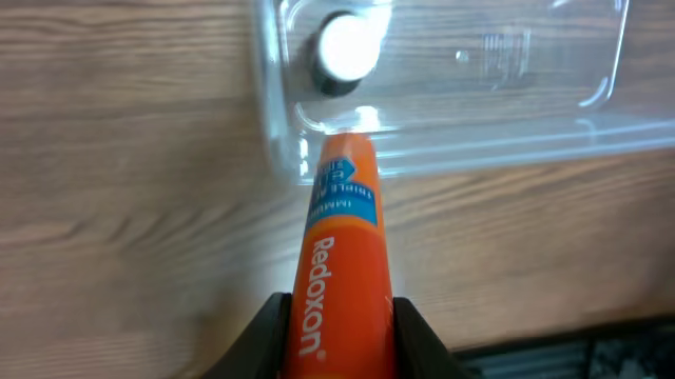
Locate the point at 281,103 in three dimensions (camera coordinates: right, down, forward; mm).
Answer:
(-47, -71, 280)

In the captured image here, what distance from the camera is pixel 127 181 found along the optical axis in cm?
28.2

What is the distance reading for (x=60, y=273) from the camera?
0.298 m

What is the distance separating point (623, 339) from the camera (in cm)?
39.8

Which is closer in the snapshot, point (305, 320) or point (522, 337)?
point (305, 320)

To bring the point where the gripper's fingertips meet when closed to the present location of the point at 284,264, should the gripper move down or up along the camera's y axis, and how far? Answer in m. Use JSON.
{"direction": "down", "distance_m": 0.037}

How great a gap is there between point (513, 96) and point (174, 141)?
0.967 ft

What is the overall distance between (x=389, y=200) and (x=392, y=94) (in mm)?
96

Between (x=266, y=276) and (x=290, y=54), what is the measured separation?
201 mm

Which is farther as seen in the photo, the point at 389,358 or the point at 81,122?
the point at 81,122

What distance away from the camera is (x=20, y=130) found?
259 millimetres

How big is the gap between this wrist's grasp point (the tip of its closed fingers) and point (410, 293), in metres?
0.283

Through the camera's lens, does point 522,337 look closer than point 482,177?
No

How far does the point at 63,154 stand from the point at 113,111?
0.054 metres

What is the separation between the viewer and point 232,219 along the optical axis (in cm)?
30.5

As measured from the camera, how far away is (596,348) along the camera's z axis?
1.316 ft

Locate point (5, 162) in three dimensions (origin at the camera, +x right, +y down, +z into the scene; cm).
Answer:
(-26.0, -2.2, 26.5)

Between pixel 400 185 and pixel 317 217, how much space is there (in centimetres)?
21.9

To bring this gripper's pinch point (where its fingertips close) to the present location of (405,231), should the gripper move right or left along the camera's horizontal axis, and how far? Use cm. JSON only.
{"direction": "right", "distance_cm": 6.6}

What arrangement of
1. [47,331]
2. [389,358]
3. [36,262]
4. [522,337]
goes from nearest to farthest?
[389,358], [36,262], [47,331], [522,337]

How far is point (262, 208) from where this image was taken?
12.05 inches

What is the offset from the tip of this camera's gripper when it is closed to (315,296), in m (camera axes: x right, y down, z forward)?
(-0.005, -0.008, -0.012)

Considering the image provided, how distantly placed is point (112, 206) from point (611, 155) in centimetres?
46.9

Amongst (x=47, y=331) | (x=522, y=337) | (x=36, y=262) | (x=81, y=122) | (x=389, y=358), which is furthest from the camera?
(x=522, y=337)

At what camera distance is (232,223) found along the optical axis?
1.005ft

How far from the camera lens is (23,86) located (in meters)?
0.251

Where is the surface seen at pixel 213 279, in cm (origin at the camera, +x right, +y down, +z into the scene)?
(-11.8, 8.4, 32.1)
